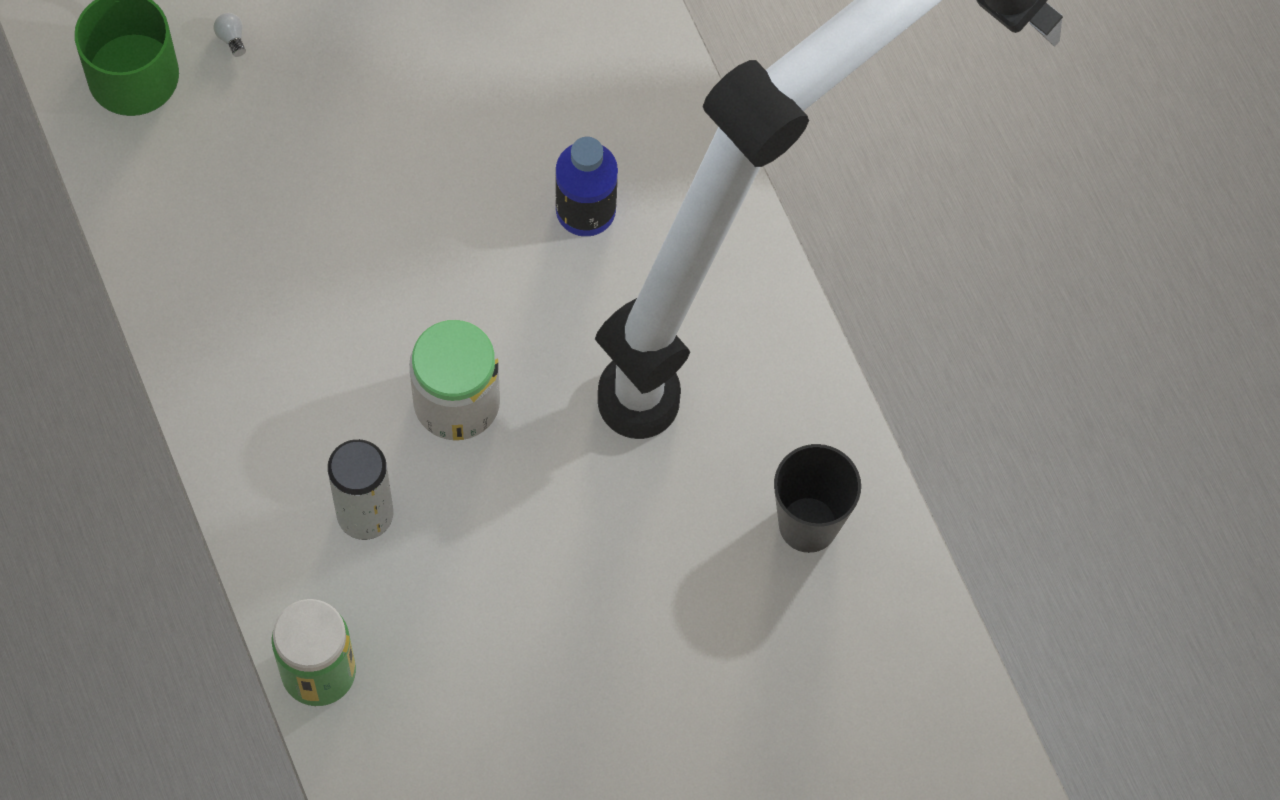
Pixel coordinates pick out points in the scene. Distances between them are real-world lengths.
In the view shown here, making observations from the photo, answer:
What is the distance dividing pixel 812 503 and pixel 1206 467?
1.14 metres

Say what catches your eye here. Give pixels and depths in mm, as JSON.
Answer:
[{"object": "jar", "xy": [313, 652], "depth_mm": 2746}, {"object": "can", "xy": [360, 489], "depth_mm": 2790}]

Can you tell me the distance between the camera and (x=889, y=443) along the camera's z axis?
9.715ft

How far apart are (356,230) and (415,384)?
22.8 cm

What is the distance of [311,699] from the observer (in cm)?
282.8

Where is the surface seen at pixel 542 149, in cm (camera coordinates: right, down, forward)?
(-9.5, -24.5, 306.2)

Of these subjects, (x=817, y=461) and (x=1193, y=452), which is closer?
(x=817, y=461)

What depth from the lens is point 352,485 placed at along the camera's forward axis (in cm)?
279.1

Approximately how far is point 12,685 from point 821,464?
4.391ft

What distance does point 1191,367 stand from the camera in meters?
3.98

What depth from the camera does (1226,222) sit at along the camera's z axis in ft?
13.31

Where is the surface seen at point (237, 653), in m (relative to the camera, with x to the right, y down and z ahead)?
(-0.490, 0.309, 3.815)

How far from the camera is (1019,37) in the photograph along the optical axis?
13.601 ft

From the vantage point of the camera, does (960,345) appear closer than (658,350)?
No

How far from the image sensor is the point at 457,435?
2933 millimetres

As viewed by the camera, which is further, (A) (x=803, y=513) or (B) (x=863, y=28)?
(A) (x=803, y=513)

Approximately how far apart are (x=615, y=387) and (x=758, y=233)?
0.23 metres

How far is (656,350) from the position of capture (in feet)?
9.20
